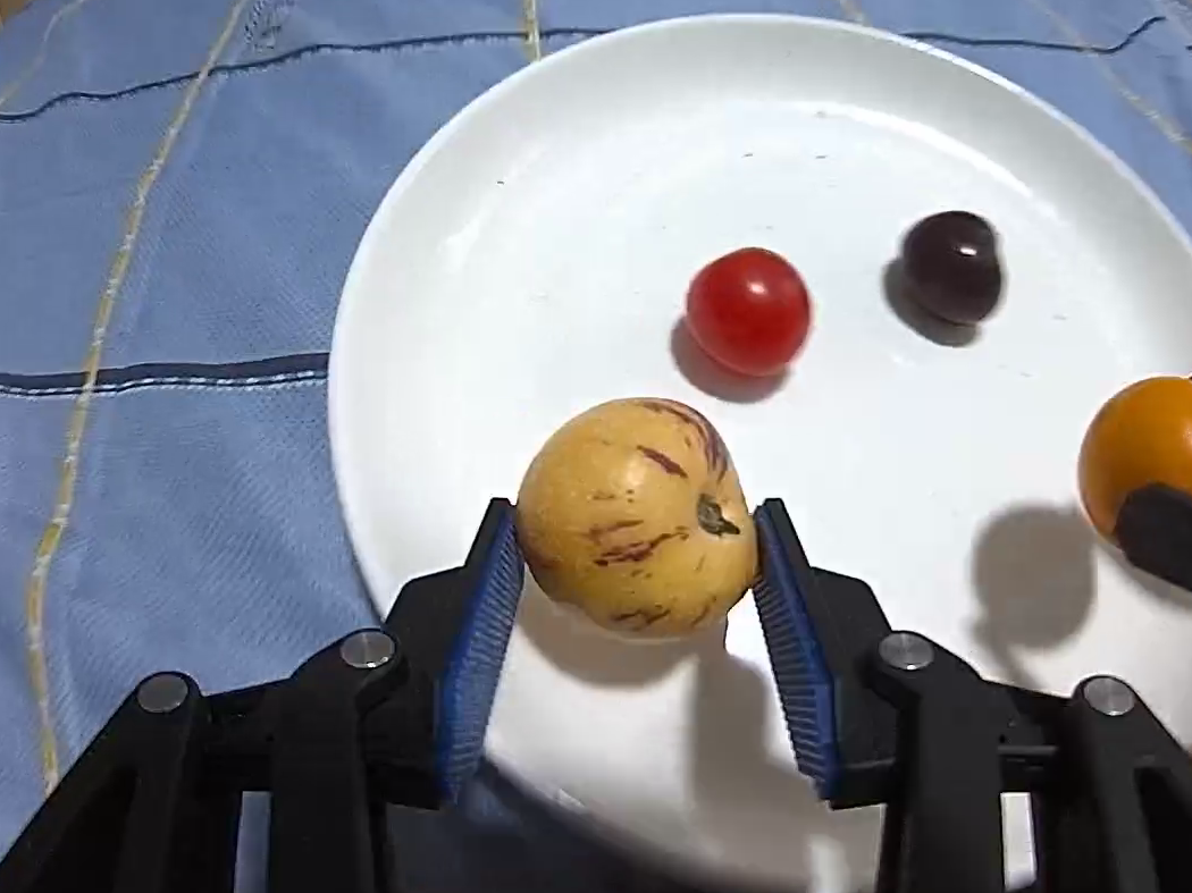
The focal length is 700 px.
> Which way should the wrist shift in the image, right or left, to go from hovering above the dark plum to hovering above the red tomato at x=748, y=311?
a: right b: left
b: left
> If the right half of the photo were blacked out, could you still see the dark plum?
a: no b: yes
a: no
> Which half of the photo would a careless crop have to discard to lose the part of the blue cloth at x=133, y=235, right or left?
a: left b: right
a: left
